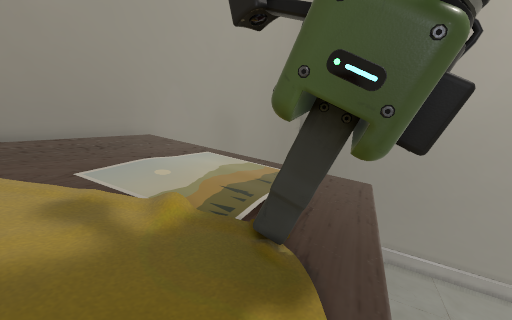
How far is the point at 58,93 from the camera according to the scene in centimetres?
37.7

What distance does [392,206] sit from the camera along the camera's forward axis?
1.709 metres

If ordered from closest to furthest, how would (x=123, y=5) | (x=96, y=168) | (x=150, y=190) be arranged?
1. (x=150, y=190)
2. (x=96, y=168)
3. (x=123, y=5)

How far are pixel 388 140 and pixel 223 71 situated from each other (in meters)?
0.746

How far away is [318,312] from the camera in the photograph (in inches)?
4.34

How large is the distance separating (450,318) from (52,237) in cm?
176.7

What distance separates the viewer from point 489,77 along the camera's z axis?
56.76 inches

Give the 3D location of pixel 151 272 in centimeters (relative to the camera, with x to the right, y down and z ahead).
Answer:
(-4.8, 5.2, 12.1)

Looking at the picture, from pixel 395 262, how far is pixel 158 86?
6.005 feet

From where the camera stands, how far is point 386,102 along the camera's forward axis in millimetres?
83

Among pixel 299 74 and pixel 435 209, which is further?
pixel 435 209

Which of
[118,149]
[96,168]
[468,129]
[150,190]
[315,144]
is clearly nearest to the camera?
[315,144]

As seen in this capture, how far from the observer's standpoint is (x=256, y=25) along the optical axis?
166mm

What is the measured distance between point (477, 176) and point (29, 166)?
1964 millimetres

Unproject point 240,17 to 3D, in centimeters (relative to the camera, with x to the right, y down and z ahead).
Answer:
(-0.9, -8.4, 15.6)

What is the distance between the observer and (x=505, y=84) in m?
1.420

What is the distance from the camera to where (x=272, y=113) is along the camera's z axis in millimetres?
1263

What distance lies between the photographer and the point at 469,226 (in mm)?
1566

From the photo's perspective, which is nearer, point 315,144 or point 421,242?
point 315,144

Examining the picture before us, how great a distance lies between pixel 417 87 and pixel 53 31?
0.450 meters

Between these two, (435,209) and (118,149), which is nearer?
(118,149)

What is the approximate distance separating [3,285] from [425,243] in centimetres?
201.2

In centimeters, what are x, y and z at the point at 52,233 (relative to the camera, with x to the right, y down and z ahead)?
(-10.7, 3.9, 13.9)
